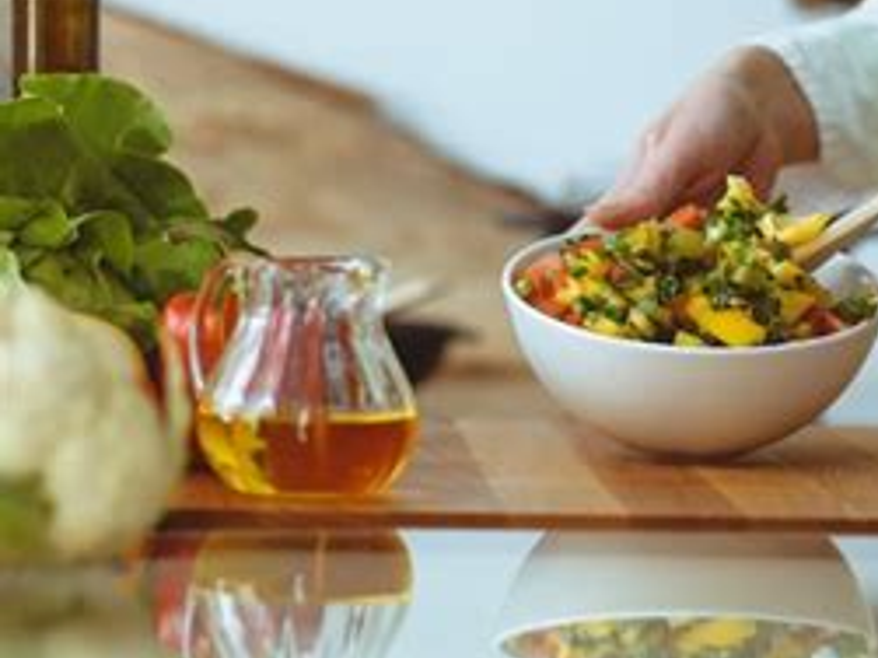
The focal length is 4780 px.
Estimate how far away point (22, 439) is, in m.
1.646
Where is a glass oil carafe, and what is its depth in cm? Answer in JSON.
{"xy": [299, 379], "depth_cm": 185.9}
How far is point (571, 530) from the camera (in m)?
1.845
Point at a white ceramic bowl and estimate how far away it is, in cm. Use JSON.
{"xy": [690, 376], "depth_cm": 197.9}
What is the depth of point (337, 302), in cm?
186.1
